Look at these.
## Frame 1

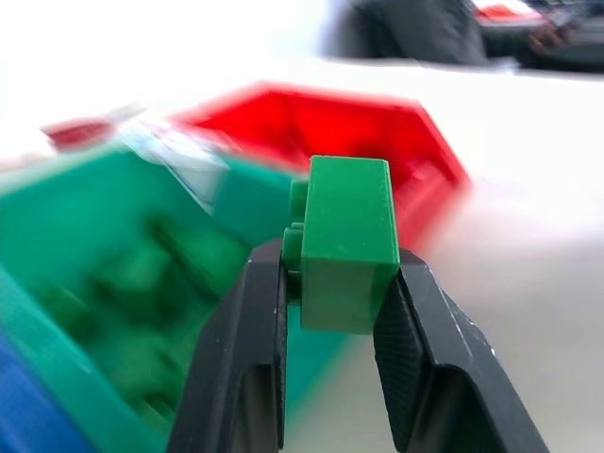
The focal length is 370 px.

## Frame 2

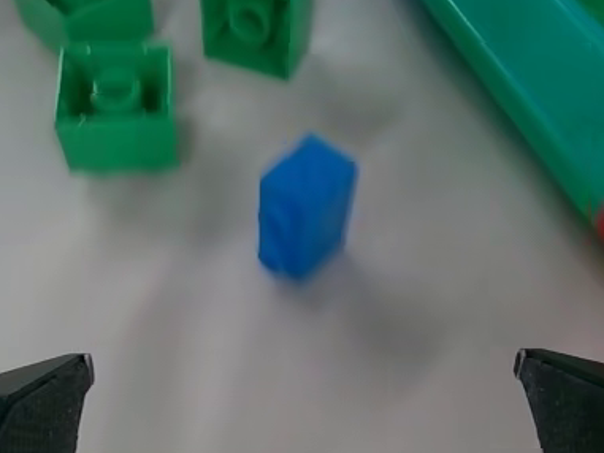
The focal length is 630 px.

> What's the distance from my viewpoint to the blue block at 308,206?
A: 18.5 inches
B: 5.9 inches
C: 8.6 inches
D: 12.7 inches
B
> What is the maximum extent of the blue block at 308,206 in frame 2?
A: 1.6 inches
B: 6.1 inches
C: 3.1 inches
A
